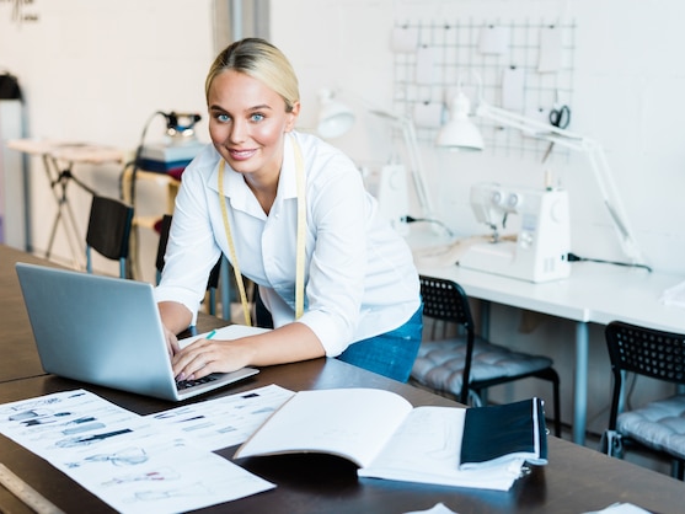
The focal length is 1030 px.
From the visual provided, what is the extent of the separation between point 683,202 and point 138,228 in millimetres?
3244

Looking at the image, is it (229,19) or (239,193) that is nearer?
(239,193)

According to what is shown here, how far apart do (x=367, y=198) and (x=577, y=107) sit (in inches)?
54.6

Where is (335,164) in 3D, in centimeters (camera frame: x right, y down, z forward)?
(-2, -19, 212)

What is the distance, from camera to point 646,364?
8.37 feet

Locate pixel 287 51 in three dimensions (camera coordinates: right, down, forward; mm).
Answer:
(-243, -903, 4504)

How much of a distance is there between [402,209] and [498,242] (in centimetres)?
56

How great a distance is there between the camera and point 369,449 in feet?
4.62

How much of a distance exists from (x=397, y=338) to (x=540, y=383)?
1501 mm

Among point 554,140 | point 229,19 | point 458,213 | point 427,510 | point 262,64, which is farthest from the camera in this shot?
point 229,19

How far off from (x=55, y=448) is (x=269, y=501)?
14.5 inches

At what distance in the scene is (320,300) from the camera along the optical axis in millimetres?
2039

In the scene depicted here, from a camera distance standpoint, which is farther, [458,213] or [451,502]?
[458,213]

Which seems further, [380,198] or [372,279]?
[380,198]

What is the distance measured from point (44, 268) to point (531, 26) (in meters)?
2.24

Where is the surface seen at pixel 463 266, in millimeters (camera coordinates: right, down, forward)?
(391, 30, 3331)

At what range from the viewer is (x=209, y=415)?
1.64 meters

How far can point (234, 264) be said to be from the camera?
2.24 meters

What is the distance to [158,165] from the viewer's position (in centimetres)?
481

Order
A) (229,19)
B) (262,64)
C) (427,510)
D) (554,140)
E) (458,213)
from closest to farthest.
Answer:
(427,510) < (262,64) < (554,140) < (458,213) < (229,19)

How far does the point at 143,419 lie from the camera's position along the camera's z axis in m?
1.61

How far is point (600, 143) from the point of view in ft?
11.0

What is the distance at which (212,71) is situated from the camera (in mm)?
2010
